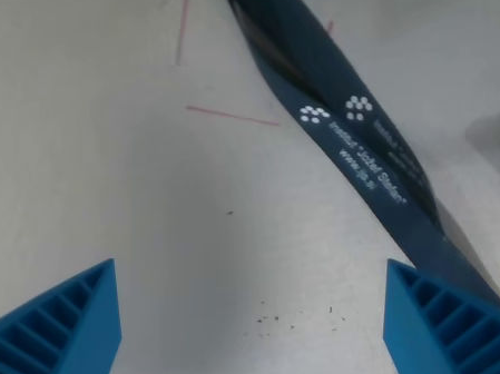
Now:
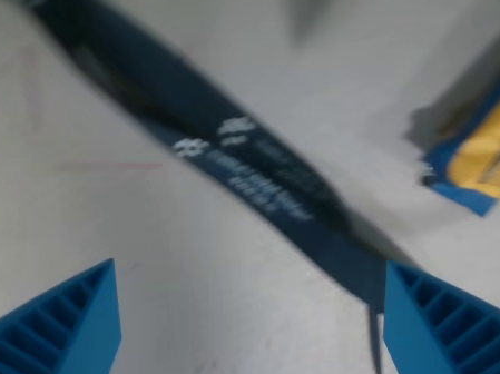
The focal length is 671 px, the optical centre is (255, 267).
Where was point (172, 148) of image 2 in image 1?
[297, 112]
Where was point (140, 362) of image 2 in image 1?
[208, 304]
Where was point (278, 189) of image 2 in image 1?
[381, 170]
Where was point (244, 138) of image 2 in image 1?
[362, 116]
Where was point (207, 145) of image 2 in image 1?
[328, 116]
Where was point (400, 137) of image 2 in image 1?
[499, 145]
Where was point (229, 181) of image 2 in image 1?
[339, 154]
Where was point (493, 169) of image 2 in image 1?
out of view
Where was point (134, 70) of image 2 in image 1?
[282, 33]
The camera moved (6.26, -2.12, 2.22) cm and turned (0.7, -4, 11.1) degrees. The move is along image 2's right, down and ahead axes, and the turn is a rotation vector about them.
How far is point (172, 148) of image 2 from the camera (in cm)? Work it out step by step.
Match in image 1: (297, 112)
Lens distortion: small
With the camera's turn undone = (297, 112) rotated by (-0.7, 4, -11.1) degrees = (314, 110)
Disparity in x = 314 - 172 = 142 px
Pixels from centre = 314 - 255 = 59 px
Depth = (focal length × move right - pixels from centre × move ahead) / disparity = (671 × 6.26 - 59 × 2.22) / 142 = (4200.46 - 130.98) / 142 = 4069.48 / 142 = 28.7 cm
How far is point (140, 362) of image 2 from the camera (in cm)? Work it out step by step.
Match in image 1: (208, 304)
Lens distortion: small
With the camera's turn undone = (208, 304) rotated by (-0.7, 4, -11.1) degrees = (263, 316)
Disparity in x = 263 - 140 = 123 px
Pixels from centre = 263 - 255 = 8 px
Depth = (focal length × move right - pixels from centre × move ahead) / disparity = (671 × 6.26 - 8 × 2.22) / 123 = (4200.46 - 17.76) / 123 = 4182.7 / 123 = 34.0 cm
